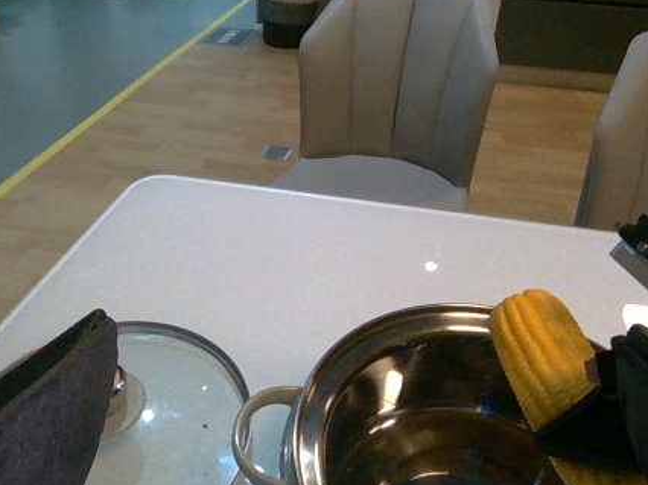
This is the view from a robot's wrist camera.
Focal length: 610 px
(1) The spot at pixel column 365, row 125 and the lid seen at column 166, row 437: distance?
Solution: 122.0 cm
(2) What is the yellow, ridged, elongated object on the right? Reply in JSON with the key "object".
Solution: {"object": "ear of corn"}
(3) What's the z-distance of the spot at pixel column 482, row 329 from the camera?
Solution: 42.6 cm
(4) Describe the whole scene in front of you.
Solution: A white table holds an open, shiny metal pot and a clear glass lid with a metal rim, while a dark gripper holds a yellow ear of corn over the pot. Dark gripper parts are visible at both sides of the view. Behind the table are light upholstered chairs on a wood-look floor, with a yellow line bordering a grey floor area.
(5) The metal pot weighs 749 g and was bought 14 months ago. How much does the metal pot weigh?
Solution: 749 g
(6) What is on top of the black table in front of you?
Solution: The table is white, not black, and it has a metal pot and a glass lid on it.
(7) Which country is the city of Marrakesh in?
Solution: Morocco
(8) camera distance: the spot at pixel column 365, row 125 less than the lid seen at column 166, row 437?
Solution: no
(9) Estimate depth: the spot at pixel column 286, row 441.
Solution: 35.3 cm
